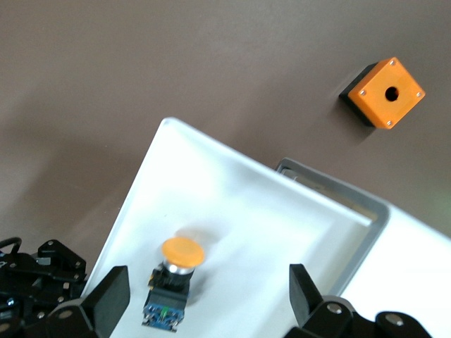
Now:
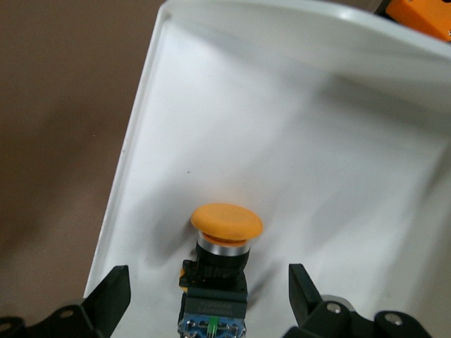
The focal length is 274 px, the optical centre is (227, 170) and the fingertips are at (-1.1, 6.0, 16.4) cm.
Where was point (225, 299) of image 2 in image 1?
[174, 297]
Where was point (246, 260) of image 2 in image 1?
[190, 276]
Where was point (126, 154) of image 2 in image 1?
[128, 201]
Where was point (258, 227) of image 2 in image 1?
[201, 259]
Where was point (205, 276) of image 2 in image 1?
[164, 282]
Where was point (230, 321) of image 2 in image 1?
[175, 310]
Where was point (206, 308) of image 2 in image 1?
[161, 301]
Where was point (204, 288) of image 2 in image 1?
[163, 289]
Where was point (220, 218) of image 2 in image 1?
[179, 250]
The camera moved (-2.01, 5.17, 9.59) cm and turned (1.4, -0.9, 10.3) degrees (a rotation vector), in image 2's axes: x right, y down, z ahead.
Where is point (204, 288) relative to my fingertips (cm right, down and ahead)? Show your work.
In image 1: (163, 289)
Lens distortion: small, but there's too little parallax to triangulate reliably
Estimated depth ≈ 15.7 cm
Right of the camera = (x − centre x) × depth / focal length = (204 − 227) × 15.7 / 274 = -1.3 cm
Down from the camera = (y − centre y) × depth / focal length = (288 − 170) × 15.7 / 274 = 6.8 cm
Offset = (right, down, depth) − fingertips = (-1.3, 6.8, 15.7) − (-1.1, 6.0, 16.4) = (-0.2, 0.8, -0.7) cm
Between the fingers? yes
